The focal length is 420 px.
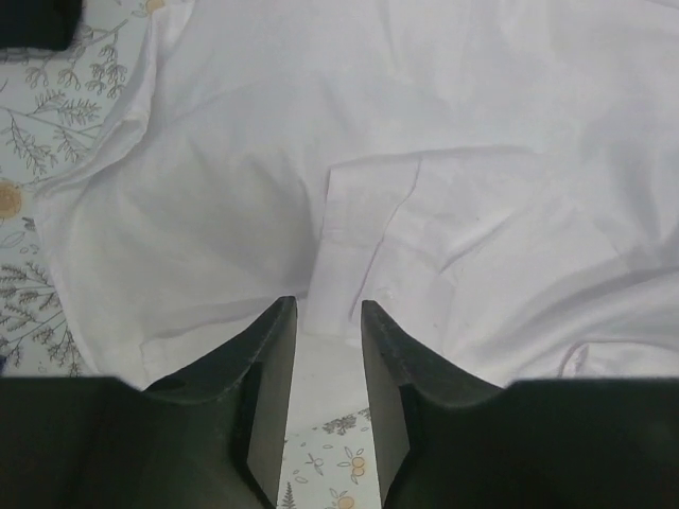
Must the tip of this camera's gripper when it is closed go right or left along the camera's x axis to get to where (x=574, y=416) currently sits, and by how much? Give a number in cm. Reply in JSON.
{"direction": "right", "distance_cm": 2.0}

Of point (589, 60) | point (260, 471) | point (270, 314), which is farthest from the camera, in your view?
point (589, 60)

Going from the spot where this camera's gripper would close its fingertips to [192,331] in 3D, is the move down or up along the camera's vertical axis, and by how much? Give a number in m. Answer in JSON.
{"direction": "down", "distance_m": 0.038}

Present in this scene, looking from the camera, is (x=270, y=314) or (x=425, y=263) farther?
(x=425, y=263)

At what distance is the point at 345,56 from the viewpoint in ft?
0.987

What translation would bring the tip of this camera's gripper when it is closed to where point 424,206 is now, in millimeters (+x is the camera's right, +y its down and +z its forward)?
(71, -57, 162)

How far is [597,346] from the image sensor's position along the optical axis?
32.1 centimetres

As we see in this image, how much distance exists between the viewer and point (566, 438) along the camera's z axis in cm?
3.1

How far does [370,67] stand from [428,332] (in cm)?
20.2

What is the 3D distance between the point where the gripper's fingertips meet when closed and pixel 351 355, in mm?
183

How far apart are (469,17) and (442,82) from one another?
0.049 meters

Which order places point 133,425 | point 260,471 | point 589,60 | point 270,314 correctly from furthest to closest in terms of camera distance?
1. point 589,60
2. point 270,314
3. point 260,471
4. point 133,425

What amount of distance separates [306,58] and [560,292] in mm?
260

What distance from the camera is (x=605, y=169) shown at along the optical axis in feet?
1.012

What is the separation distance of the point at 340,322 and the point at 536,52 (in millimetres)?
247

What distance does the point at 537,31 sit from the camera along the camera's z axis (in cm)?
29.9

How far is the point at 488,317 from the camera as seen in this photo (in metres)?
0.319

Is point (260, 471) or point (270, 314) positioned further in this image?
point (270, 314)

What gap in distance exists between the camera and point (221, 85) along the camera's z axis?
0.303 metres

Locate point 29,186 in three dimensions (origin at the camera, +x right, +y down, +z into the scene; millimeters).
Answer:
(-228, -55, 310)

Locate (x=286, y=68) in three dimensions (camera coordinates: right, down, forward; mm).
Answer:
(-32, -138, 302)

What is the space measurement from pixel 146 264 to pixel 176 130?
0.337 ft

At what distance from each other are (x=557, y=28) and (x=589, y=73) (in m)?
0.041

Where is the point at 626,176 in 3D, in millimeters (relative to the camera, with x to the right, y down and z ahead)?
(222, -62, 309)

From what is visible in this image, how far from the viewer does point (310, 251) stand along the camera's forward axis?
1.032 ft

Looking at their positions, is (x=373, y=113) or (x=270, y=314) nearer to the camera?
(x=270, y=314)

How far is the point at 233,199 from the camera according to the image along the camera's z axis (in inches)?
12.24
